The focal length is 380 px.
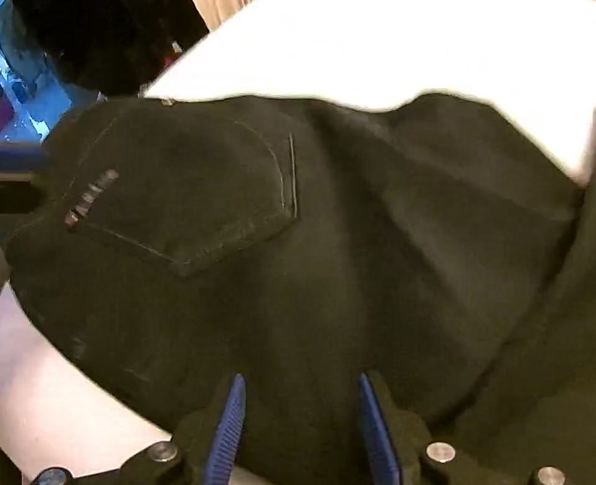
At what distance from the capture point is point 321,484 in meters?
0.151

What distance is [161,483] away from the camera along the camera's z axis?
0.227 feet

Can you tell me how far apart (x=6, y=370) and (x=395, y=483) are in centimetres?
26.8

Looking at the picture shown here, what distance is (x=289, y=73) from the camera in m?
0.385

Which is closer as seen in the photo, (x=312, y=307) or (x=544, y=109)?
(x=312, y=307)

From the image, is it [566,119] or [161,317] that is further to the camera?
[566,119]

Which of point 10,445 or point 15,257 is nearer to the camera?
point 10,445

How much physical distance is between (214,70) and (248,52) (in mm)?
53

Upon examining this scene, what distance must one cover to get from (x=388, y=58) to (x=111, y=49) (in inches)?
38.20

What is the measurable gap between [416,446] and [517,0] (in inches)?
30.91

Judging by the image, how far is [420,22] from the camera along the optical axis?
1.486ft

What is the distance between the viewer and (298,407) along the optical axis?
0.566 ft

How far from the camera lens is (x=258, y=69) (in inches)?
15.83

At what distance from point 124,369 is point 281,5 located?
0.590m

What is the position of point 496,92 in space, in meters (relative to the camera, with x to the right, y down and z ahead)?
(0.195, -0.153, 0.328)

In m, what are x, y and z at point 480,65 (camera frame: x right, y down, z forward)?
(0.202, -0.202, 0.366)

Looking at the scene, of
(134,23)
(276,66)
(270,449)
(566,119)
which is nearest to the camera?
(270,449)

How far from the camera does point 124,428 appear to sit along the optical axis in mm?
177

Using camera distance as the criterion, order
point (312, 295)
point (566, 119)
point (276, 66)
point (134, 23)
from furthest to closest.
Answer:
point (134, 23)
point (276, 66)
point (566, 119)
point (312, 295)

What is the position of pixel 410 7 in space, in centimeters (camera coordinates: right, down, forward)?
(17.1, -36.3, 49.6)

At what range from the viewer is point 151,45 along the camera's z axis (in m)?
1.033

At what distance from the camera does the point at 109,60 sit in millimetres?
1004

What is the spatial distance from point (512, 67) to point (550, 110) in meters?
0.090
